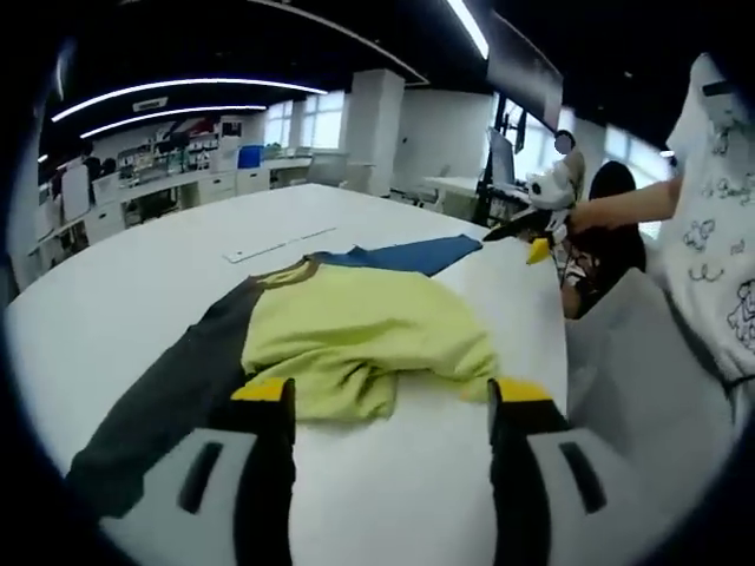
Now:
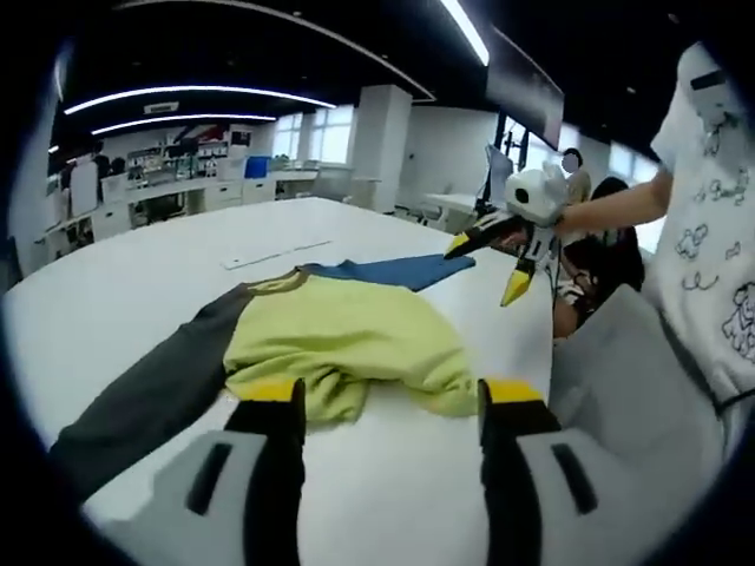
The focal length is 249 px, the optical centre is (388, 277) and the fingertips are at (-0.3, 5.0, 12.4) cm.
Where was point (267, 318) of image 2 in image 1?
[281, 313]
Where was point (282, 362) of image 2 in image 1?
[305, 360]
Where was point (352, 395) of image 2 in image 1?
[383, 389]
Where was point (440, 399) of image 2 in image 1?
[471, 386]
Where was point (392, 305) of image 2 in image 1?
[409, 292]
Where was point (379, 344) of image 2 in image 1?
[403, 334]
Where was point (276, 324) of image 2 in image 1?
[292, 319]
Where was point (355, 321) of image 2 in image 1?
[374, 310]
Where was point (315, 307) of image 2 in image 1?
[330, 298]
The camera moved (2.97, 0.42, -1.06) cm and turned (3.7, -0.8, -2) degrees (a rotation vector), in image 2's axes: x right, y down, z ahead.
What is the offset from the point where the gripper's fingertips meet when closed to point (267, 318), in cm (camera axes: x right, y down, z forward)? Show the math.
Same point in image 1: (281, 313)
Lens distortion: too large to triangulate
Depth: about 30.5 cm
Right of the camera: about -16.4 cm
Down from the camera: about 5.6 cm
From the fingertips = (right, down, depth) - fingertips = (-16.4, 5.6, 30.5) - (-0.3, 5.0, 12.4) = (-16.1, 0.6, 18.1) cm
Between the fingers? no
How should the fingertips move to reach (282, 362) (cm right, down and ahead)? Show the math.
Same point in image 1: (305, 360)
Lens distortion: too large to triangulate
Depth: about 24.0 cm
Right of the camera: about -11.4 cm
Down from the camera: about 9.2 cm
From the fingertips = (right, down, depth) - fingertips = (-11.4, 9.2, 24.0) - (-0.3, 5.0, 12.4) = (-11.1, 4.2, 11.6) cm
Between the fingers? no
